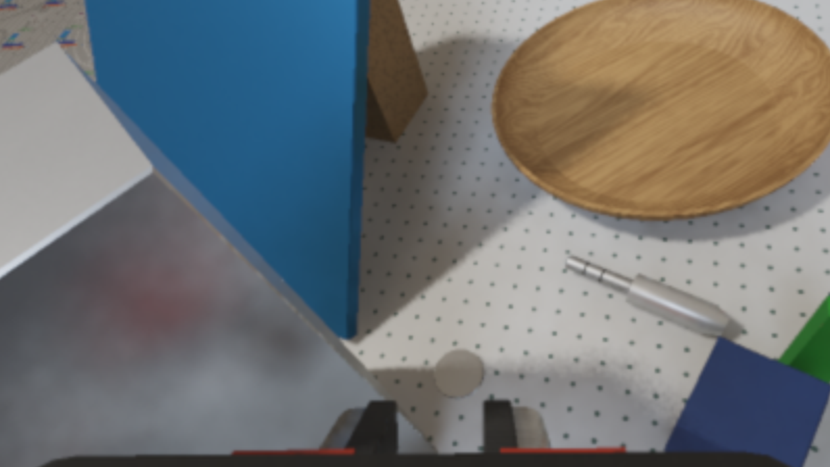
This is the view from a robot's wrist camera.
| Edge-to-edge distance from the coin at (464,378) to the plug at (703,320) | 5.4 cm |
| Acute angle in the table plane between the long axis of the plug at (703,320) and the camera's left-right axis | 37 degrees |
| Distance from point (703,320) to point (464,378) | 9.5 cm |
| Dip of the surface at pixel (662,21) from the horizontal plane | 32 degrees |
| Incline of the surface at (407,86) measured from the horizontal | 90 degrees |
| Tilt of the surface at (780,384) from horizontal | 0 degrees |
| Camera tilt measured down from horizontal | 49 degrees |
